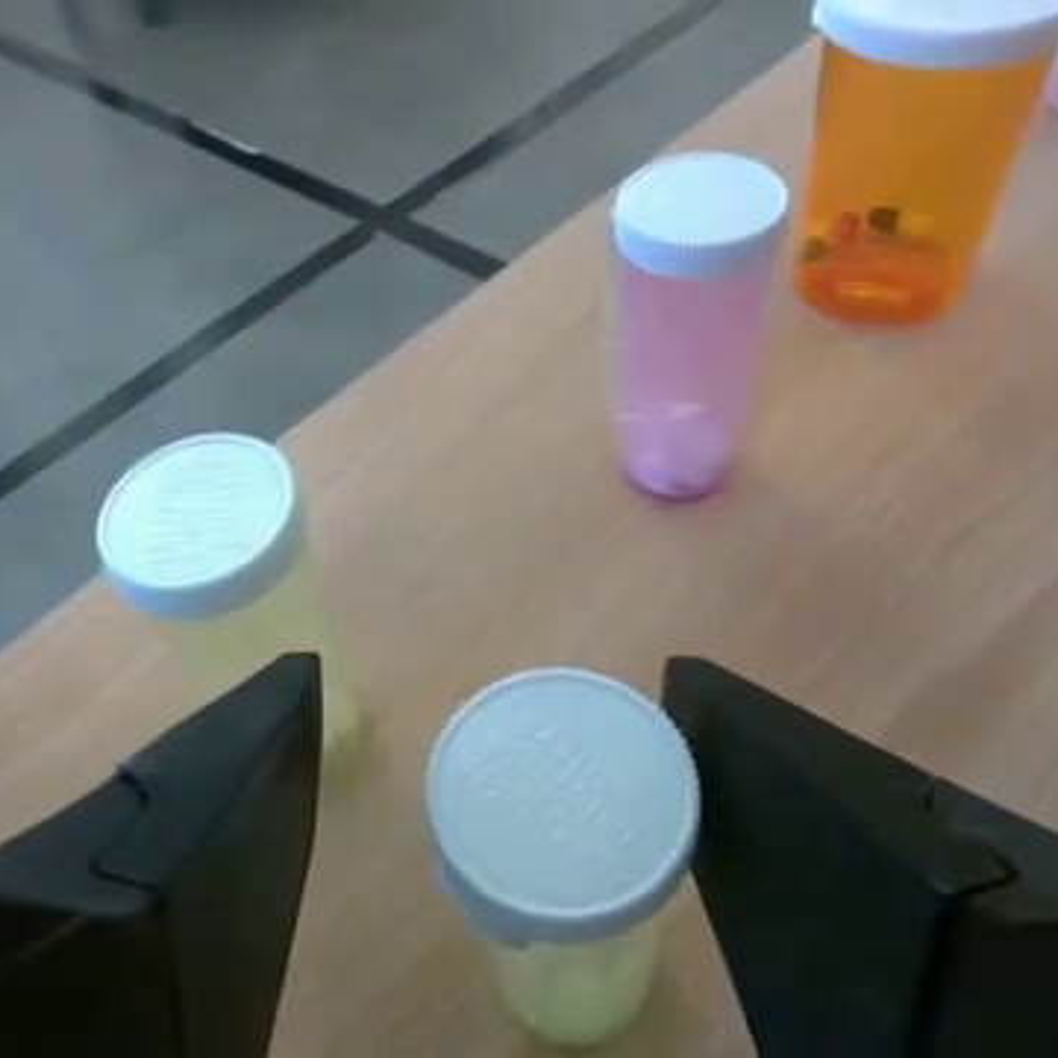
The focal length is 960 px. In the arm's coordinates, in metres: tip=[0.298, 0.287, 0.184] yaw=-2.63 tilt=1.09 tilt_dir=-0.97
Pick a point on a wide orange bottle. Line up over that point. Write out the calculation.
Wide orange bottle: at (921, 139)
Spot straight below the gripper: (540, 874)
Offset right in the picture ≈ 0.086 m
Offset up in the picture ≈ 0.120 m
Picture right, in the arm's axes = (cos(yaw), sin(yaw)) = (cos(-2.63), sin(-2.63)) = (-0.872, -0.490)
Picture up, in the arm's axes = (-sin(yaw), cos(yaw)) = (0.490, -0.872)
Move = offset right × picture right + offset up × picture up = 0.086 × (-0.872, -0.490) + 0.120 × (0.490, -0.872) = (-0.016, -0.147) m
New position = tip + move = (0.298, 0.287) + (-0.016, -0.147) = (0.282, 0.140) m
Length of the move = √((-0.016)² + (-0.147)²) = 0.148 m
Already lined up (within 0.02 m)? 0.148 ≥ 0.02, so no
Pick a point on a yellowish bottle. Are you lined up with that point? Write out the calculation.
Yellowish bottle: at (562, 847)
Spot straight below the gripper: (540, 874)
Offset right in the picture ≈ 0.004 m
Offset up in the picture ≈ -0.025 m (measured parallel to the ground, though from here the point appears above the landing spot)
Picture right, in the arm's axes = (cos(yaw), sin(yaw)) = (cos(-2.63), sin(-2.63)) = (-0.872, -0.490)
Picture up, in the arm's axes = (-sin(yaw), cos(yaw)) = (0.490, -0.872)
Move = offset right × picture right + offset up × picture up = 0.004 × (-0.872, -0.490) + (-0.025) × (0.490, -0.872) = (-0.016, 0.020) m
New position = tip + move = (0.298, 0.287) + (-0.016, 0.020) = (0.282, 0.307) m
Length of the move = √((-0.016)² + 0.020²) = 0.026 m
Lined up (within 0.02 m)? 0.026 ≥ 0.02, so no
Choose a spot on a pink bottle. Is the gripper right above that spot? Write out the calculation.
Pink bottle: at (692, 318)
Spot straight below the gripper: (540, 874)
Offset right in the picture ≈ 0.034 m
Offset up in the picture ≈ 0.073 m
Picture right, in the arm's axes = (cos(yaw), sin(yaw)) = (cos(-2.63), sin(-2.63)) = (-0.872, -0.490)
Picture up, in the arm's axes = (-sin(yaw), cos(yaw)) = (0.490, -0.872)
Move = offset right × picture right + offset up × picture up = 0.034 × (-0.872, -0.490) + 0.073 × (0.490, -0.872) = (0.006, -0.080) m
New position = tip + move = (0.298, 0.287) + (0.006, -0.080) = (0.304, 0.207) m
Length of the move = √(0.006² + (-0.080)²) = 0.080 m
Lined up (within 0.02 m)? 0.080 ≥ 0.02, so no
